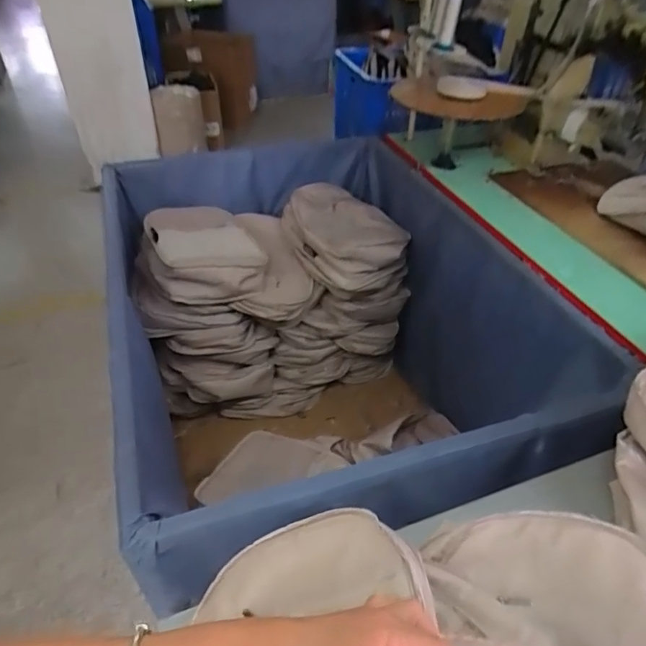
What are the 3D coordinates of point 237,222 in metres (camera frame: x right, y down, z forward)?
(-0.258, -0.299, 1.543)

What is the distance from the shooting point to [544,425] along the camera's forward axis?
74.2 centimetres

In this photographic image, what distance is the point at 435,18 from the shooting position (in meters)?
1.284

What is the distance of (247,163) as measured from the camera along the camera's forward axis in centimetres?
152.1

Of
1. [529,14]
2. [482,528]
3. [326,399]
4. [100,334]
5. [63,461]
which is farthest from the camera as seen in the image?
[100,334]

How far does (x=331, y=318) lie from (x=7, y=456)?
1056mm

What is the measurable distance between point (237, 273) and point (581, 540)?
101.5cm

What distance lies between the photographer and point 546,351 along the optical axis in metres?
1.055

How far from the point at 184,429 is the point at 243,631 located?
4.221ft

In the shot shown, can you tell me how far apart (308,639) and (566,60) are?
1410mm

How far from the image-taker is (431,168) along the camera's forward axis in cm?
138.9

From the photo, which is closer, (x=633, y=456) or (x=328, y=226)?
(x=633, y=456)

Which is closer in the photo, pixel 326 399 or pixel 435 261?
pixel 435 261

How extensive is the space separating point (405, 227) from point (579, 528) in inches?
45.45

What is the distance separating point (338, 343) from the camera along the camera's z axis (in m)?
1.561

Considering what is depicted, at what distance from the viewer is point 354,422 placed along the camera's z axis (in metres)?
1.665

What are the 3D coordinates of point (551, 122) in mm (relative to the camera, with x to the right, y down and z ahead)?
(592, -517, 1340)

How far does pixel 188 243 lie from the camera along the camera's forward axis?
134.5cm

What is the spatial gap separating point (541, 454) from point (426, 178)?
0.842 meters

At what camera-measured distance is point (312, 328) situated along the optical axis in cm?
152.9

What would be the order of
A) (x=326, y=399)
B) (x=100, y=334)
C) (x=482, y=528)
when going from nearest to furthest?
(x=482, y=528)
(x=326, y=399)
(x=100, y=334)

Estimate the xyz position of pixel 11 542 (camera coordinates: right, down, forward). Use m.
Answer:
(-0.860, 0.606, 1.351)

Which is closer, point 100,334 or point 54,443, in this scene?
point 54,443
